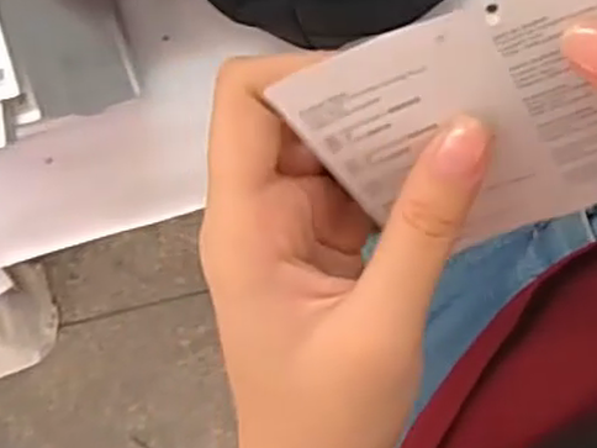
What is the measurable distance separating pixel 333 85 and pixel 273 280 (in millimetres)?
51

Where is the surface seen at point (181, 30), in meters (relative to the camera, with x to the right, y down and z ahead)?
(-0.053, -0.096, 0.417)

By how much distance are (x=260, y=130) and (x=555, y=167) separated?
0.268 feet

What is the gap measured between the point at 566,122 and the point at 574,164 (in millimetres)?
18

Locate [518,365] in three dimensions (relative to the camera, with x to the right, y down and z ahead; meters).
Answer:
(0.094, 0.060, 0.341)

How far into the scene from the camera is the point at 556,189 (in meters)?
0.229

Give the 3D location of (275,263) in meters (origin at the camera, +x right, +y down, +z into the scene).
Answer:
(-0.003, 0.009, 0.213)

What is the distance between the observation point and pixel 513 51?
0.186m

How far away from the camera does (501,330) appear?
347 millimetres

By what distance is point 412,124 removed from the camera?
20.9cm

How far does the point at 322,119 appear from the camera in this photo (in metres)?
0.205

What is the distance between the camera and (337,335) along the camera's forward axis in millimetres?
209

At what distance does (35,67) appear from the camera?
14.12 inches

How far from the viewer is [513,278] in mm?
379

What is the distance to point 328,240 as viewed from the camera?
240 millimetres
